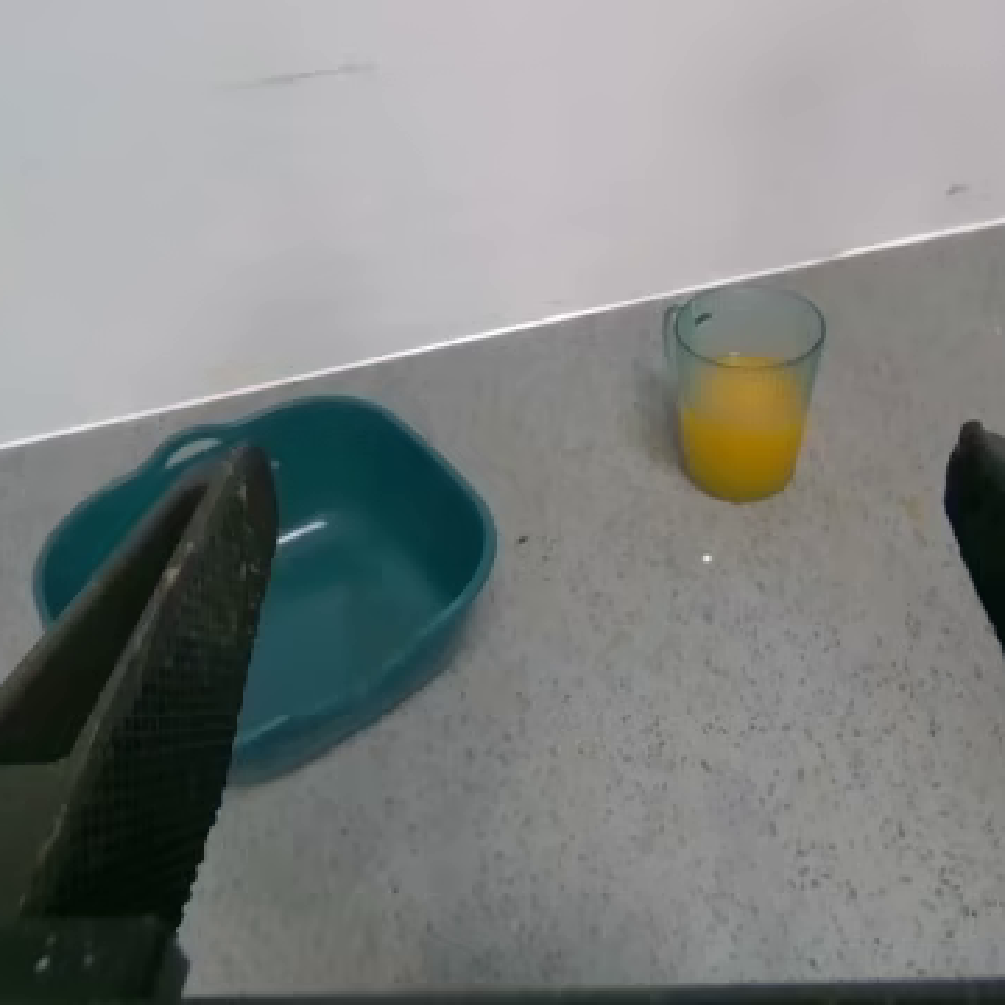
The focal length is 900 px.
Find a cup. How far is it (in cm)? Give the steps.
Position in the image: (743, 392)
Edges: (745, 286), (745, 501)
Size in pixels = 501 - 286 = 215 px
Physical size ≈ 12.9 cm
Depth = focal length × physical size / size in pixels = 900 × 12.9 / 215 = 54.0 cm
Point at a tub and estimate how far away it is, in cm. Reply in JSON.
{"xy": [361, 573], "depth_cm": 54.6}
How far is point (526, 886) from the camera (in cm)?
40.6
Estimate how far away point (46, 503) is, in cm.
62.2
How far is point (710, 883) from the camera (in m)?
0.399
